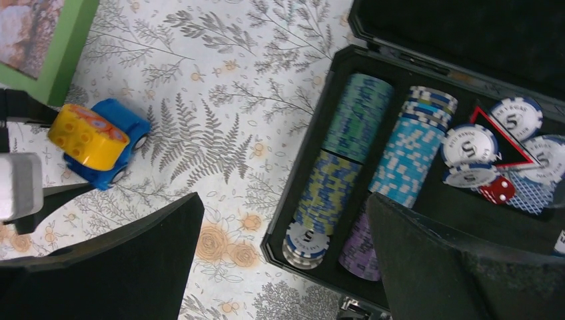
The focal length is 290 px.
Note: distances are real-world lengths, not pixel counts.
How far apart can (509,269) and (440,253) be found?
0.080 feet

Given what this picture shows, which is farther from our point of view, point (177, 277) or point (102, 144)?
point (102, 144)

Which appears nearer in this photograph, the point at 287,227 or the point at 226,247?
the point at 287,227

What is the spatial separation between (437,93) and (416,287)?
18.0 cm

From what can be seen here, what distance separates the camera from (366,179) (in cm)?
24.9

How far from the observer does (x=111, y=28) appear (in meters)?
0.328

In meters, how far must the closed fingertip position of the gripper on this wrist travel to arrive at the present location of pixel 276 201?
0.169

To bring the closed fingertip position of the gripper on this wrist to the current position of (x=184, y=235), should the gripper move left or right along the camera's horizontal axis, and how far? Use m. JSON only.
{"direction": "left", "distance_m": 0.043}

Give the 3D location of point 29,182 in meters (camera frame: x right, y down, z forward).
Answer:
(-0.166, 0.012, 0.185)

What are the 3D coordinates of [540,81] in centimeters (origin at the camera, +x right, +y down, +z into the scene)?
(20.1, -6.5, 22.4)

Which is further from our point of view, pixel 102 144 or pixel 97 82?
pixel 97 82

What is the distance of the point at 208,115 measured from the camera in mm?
320

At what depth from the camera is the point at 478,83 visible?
0.236 metres

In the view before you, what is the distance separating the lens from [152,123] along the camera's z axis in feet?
1.081

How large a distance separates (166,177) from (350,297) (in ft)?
0.766

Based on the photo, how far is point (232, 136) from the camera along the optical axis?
31.8 cm

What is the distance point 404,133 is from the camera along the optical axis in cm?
23.3

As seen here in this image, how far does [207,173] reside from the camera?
324mm

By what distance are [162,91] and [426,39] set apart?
0.270m

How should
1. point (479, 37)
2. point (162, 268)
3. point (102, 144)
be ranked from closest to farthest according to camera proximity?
point (162, 268) → point (479, 37) → point (102, 144)

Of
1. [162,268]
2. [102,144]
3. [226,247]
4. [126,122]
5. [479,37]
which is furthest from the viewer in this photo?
[226,247]

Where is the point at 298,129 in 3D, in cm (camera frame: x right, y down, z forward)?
(1.4, -3.6, 30.8)

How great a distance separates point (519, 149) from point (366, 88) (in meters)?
0.130

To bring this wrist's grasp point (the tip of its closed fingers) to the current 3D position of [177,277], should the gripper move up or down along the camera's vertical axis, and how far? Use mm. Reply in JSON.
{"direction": "down", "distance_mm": 27}

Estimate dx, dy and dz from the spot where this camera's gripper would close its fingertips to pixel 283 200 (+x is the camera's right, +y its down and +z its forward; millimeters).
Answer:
(-1, 15, 110)

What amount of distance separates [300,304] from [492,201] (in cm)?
21.6

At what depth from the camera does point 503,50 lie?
21.7 cm
